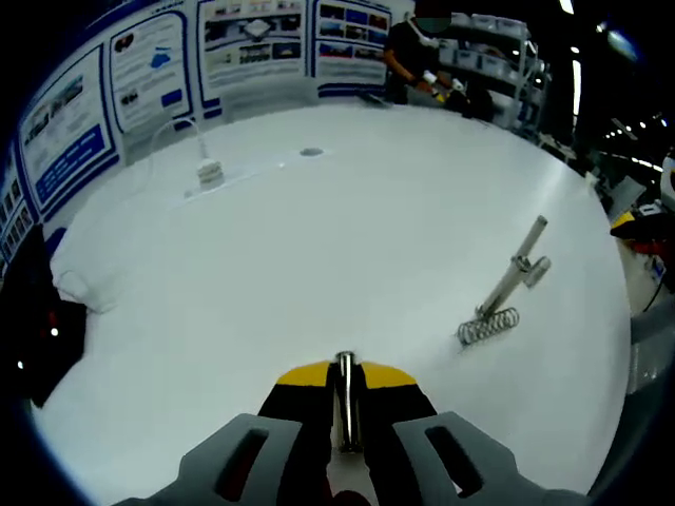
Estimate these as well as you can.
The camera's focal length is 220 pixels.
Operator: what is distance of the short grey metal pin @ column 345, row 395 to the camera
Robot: About 9.9 cm
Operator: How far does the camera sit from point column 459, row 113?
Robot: About 116.5 cm
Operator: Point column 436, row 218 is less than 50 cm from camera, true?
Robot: Yep
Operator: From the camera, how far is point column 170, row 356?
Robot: About 11.5 cm
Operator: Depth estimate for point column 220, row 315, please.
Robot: About 14.2 cm
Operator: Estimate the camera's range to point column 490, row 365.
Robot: About 11.4 cm
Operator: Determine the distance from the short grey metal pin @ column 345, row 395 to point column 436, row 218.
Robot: About 19.5 cm
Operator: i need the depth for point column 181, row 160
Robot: About 39.7 cm
